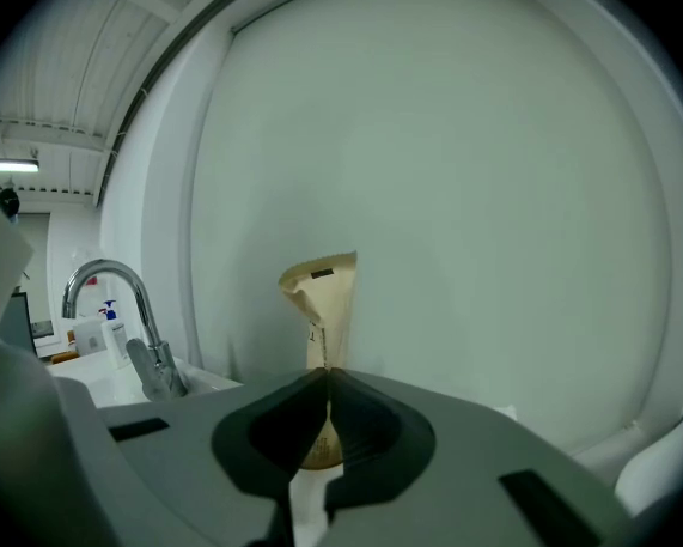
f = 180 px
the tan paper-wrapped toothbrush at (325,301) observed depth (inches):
4.3
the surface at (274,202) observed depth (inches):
14.3
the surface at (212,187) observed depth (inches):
17.2
